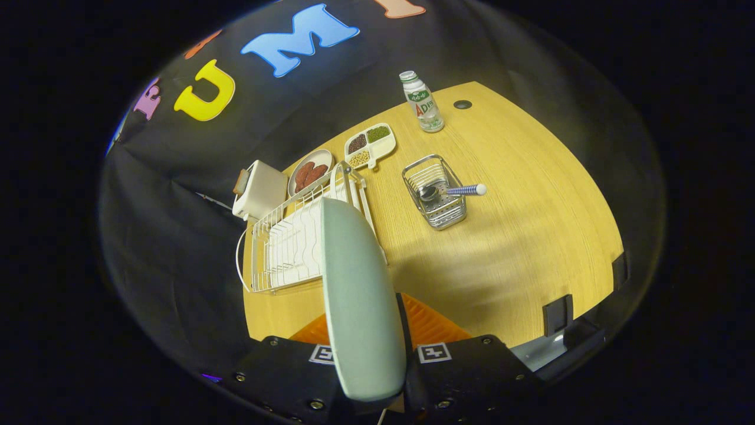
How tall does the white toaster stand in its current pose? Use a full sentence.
The white toaster stands 18.9 cm high.
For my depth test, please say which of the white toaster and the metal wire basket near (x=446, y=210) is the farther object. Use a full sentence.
Between the white toaster and the metal wire basket near (x=446, y=210), the greater distance from the camera belongs to the white toaster.
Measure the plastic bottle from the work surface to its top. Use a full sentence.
In this pose, the height of the plastic bottle is 18.7 cm.
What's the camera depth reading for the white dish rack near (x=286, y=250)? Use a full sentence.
The white dish rack near (x=286, y=250) has a depth from the camera of 51.2 cm.
